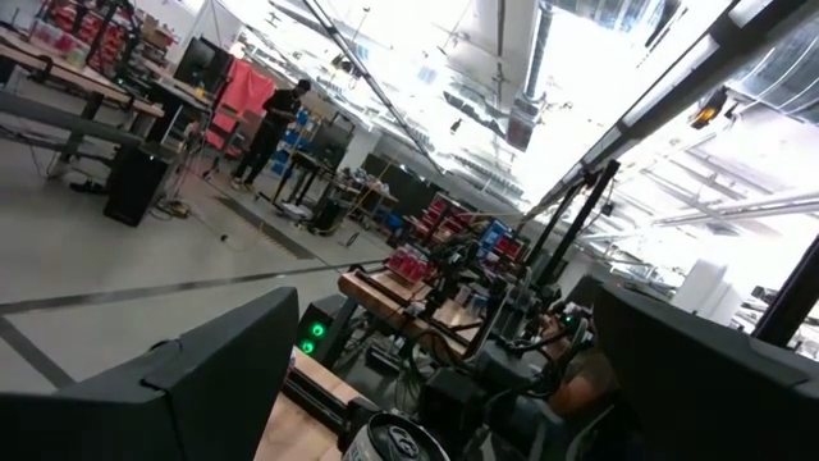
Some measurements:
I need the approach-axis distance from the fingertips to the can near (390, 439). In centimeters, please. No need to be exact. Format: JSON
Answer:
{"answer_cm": 10}
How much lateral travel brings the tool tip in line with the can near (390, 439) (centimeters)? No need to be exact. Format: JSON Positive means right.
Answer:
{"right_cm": -2}
